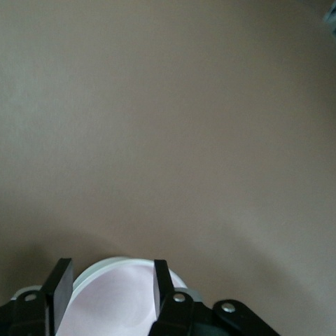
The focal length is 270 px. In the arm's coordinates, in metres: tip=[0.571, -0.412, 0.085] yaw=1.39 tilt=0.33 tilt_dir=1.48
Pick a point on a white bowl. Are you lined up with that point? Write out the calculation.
White bowl: pixel (83, 273)
Going straight down, the gripper lands at: (86, 233)
Offset right in the image ≈ -0.005 m
Offset up in the image ≈ -0.032 m
Image right, in the arm's axes = (cos(yaw), sin(yaw)) = (cos(1.39), sin(1.39)) = (0.180, 0.984)
Image up, in the arm's axes = (-sin(yaw), cos(yaw)) = (-0.984, 0.180)
Move = offset right × image right + offset up × image up = -0.005 × (0.180, 0.984) + (-0.032) × (-0.984, 0.180) = (0.031, -0.011) m
Goal = tip + move = (0.571, -0.412) + (0.031, -0.011) = (0.602, -0.423) m
Distance to move = √(0.031² + (-0.011)²) = 0.033 m
Lined up (within 0.02 m)? 0.033 ≥ 0.02, so no
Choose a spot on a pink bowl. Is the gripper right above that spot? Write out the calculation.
Pink bowl: pixel (113, 302)
Going straight down, the gripper lands at: (86, 233)
Offset right in the image ≈ 0.022 m
Offset up in the image ≈ -0.064 m
Image right, in the arm's axes = (cos(yaw), sin(yaw)) = (cos(1.39), sin(1.39)) = (0.180, 0.984)
Image up, in the arm's axes = (-sin(yaw), cos(yaw)) = (-0.984, 0.180)
Move = offset right × image right + offset up × image up = 0.022 × (0.180, 0.984) + (-0.064) × (-0.984, 0.180) = (0.067, 0.010) m
Goal = tip + move = (0.571, -0.412) + (0.067, 0.010) = (0.638, -0.402) m
Distance to move = √(0.067² + 0.010²) = 0.068 m
Lined up (within 0.02 m)? 0.068 ≥ 0.02, so no
